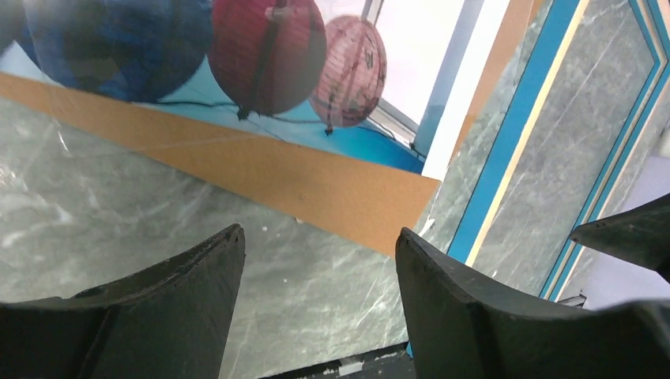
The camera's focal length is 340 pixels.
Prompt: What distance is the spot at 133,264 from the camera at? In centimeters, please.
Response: 16.5

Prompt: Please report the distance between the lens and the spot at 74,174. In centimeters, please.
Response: 13.8

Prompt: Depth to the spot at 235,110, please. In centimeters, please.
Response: 16.3

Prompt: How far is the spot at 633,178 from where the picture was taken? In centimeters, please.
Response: 61.5

